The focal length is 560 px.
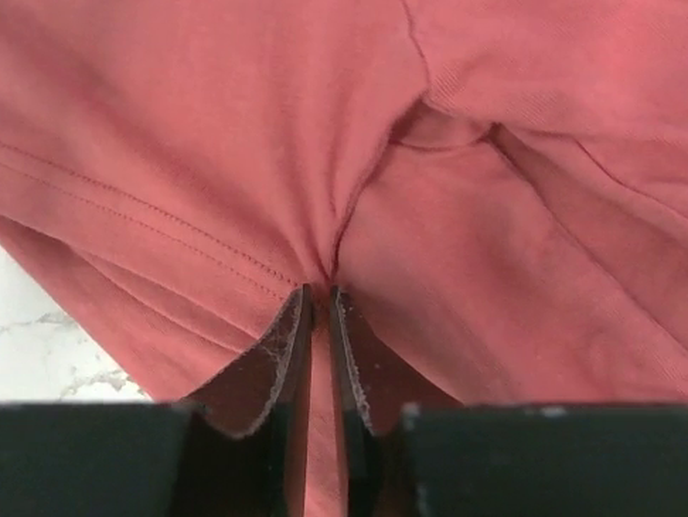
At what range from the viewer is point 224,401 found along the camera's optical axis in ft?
0.260

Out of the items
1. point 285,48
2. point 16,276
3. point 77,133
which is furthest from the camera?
point 16,276

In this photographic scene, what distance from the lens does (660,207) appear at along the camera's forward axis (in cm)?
11.9

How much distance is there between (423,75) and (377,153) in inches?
0.82

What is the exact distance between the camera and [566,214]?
0.132 metres

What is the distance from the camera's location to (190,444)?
0.040 meters

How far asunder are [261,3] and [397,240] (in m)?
0.074

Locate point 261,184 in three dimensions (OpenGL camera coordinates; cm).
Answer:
(-2.2, 2.0, -14.8)

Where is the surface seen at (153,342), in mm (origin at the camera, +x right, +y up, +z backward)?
(-58, -25, -168)

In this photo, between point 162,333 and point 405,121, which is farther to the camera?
point 162,333

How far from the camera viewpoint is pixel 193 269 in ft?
0.512

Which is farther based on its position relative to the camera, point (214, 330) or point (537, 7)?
point (214, 330)

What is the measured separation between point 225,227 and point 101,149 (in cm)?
4.9

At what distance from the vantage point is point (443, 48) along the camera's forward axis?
123 millimetres

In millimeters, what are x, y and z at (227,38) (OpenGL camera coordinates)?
(-33, 61, -150)

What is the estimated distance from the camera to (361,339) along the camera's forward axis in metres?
0.109

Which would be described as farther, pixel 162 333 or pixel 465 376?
pixel 162 333

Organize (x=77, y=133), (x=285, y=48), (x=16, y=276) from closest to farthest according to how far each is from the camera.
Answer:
1. (x=285, y=48)
2. (x=77, y=133)
3. (x=16, y=276)

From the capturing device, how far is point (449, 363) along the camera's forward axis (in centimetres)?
13.9

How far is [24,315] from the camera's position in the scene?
7.50 inches

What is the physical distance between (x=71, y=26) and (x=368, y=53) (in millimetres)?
101

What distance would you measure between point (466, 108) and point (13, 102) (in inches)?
5.66
